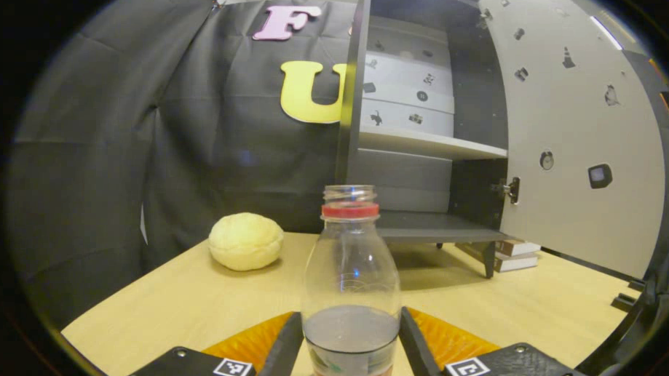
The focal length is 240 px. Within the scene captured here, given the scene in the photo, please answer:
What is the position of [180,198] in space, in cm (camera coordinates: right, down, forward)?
(-65.0, 4.3, 82.8)

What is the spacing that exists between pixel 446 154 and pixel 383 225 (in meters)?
0.32

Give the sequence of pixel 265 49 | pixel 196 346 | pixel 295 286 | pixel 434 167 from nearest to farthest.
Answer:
pixel 196 346 < pixel 295 286 < pixel 434 167 < pixel 265 49

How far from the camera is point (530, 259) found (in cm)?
50.1

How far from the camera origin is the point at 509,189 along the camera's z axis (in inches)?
16.96

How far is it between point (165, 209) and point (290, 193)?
57.8cm

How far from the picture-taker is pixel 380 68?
0.74m

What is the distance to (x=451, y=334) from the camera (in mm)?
95

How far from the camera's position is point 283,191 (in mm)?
879

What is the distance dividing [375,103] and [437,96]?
253 millimetres

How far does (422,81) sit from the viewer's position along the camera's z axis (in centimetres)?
74.8

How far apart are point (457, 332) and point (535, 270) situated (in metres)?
0.69

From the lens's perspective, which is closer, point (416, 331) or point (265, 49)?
point (416, 331)

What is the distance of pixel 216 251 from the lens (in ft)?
1.60

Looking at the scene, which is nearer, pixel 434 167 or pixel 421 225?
pixel 421 225

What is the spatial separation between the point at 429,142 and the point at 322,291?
1.436 ft

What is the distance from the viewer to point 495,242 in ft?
1.51

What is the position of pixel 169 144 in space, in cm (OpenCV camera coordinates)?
(-70.2, -21.8, 79.0)

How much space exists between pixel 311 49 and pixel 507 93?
0.86m

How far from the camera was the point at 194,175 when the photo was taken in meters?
0.83

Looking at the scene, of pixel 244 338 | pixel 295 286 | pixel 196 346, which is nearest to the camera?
pixel 244 338

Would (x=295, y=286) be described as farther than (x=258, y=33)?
No

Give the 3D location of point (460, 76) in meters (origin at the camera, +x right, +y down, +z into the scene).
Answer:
(0.463, -0.491, 0.691)
